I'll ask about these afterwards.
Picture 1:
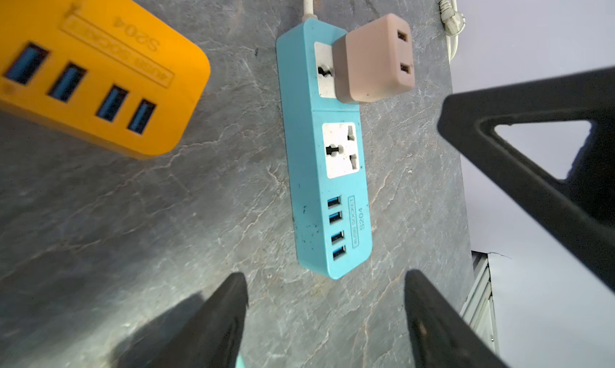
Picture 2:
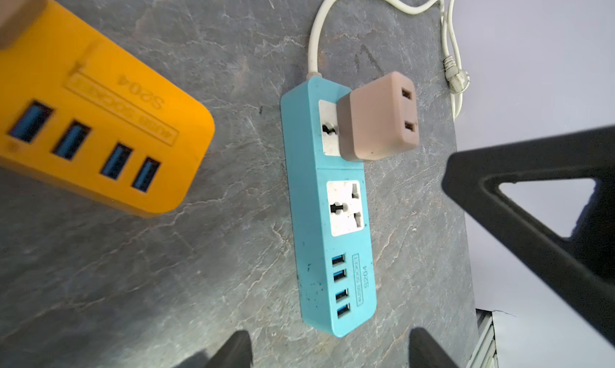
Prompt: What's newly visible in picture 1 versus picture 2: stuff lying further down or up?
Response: down

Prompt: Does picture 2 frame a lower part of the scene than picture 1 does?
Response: no

